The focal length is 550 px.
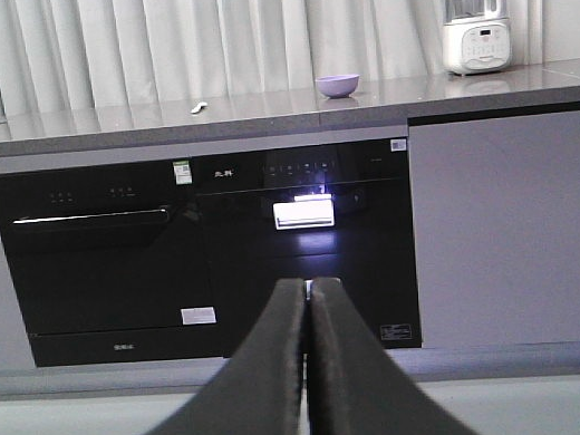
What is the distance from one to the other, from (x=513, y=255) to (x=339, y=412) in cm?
154.3

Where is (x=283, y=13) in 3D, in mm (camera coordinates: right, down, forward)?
(-23, -724, 1930)

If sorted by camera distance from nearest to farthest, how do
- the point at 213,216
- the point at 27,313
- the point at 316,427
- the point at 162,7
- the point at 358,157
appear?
the point at 316,427 → the point at 358,157 → the point at 213,216 → the point at 27,313 → the point at 162,7

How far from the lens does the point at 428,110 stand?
1.374m

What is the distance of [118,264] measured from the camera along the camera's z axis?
5.255 ft

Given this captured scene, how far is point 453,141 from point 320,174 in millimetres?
354

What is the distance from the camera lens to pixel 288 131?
1.432m

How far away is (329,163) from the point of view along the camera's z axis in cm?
146.2

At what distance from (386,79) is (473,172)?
672mm

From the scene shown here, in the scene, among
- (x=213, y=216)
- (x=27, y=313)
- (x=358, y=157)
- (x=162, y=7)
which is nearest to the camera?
(x=358, y=157)

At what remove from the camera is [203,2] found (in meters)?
1.960

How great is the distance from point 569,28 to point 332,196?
108.3 centimetres

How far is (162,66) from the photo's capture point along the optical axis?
205.0 cm

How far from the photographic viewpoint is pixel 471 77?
66.47 inches

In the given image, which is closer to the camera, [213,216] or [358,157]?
[358,157]

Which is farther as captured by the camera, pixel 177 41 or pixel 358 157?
pixel 177 41

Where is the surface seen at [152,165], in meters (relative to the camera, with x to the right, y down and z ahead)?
(-0.375, -0.142, 1.516)

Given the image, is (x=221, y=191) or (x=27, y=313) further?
(x=27, y=313)

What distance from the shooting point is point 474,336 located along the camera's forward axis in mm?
1594

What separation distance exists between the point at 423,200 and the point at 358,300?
0.349 m

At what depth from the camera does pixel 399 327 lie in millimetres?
1610

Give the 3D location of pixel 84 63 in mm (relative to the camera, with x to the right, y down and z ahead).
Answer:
(-785, -592, 2120)

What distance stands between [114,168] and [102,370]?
0.659 meters
